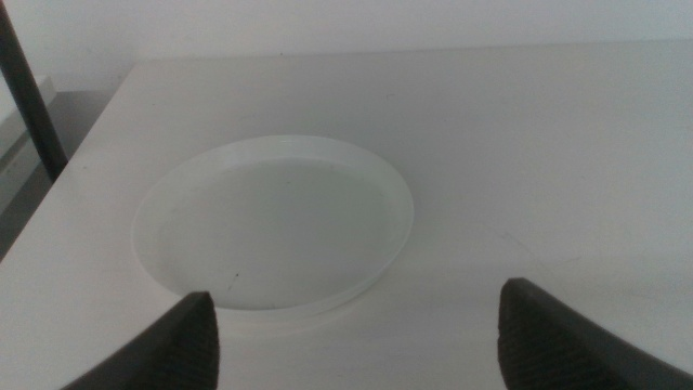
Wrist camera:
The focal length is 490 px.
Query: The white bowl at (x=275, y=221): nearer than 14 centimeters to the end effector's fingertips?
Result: no
